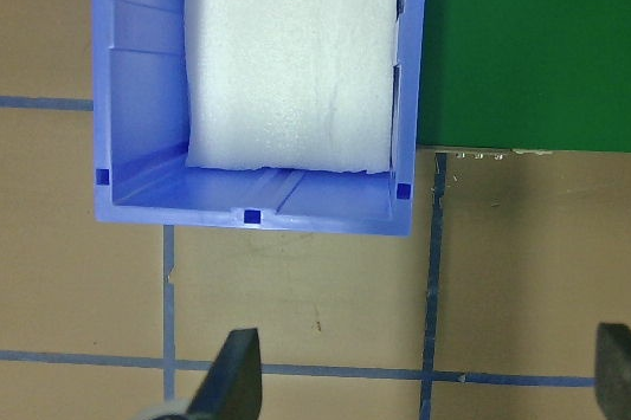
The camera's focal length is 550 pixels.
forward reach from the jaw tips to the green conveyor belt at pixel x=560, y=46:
25 cm
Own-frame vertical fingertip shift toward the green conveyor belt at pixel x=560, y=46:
Up
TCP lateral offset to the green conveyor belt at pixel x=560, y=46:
12 cm to the right
